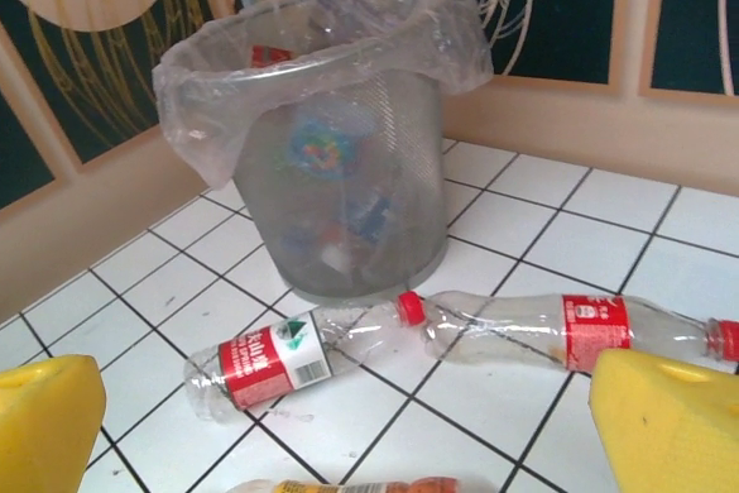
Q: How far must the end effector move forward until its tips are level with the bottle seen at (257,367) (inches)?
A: 9.9 inches more.
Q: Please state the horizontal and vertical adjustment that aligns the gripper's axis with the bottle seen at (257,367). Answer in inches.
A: Go 2.7 inches left and 9.9 inches down.
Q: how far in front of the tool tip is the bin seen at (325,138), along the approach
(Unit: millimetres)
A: Around 324 millimetres forward.
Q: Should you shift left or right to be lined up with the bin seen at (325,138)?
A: left
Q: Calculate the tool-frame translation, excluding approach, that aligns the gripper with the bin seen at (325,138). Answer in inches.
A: Move the gripper 0.4 inches left and 2.8 inches down.
